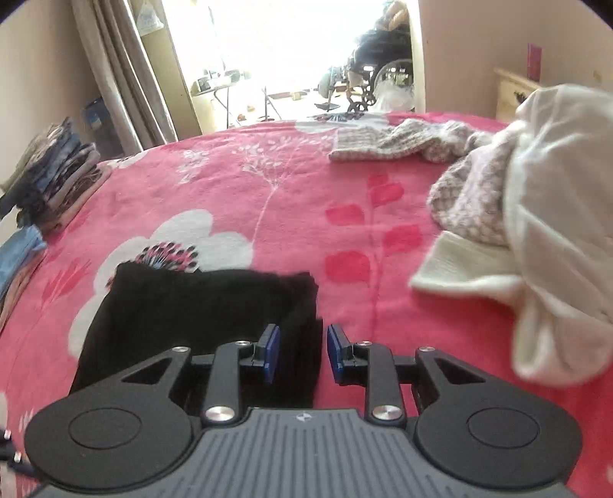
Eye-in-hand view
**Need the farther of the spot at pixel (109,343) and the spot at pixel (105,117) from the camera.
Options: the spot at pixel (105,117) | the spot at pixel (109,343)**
the spot at pixel (105,117)

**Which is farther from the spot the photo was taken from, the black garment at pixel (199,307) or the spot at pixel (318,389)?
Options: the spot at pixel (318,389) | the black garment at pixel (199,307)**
the black garment at pixel (199,307)

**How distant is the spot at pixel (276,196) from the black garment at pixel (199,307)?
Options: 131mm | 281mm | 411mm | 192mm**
192mm

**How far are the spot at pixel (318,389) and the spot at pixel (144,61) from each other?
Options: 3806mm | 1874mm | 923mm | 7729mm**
1874mm

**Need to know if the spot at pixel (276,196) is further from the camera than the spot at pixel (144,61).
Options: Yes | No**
No

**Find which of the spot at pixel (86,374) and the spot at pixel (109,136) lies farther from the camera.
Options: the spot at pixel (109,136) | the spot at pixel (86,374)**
the spot at pixel (109,136)

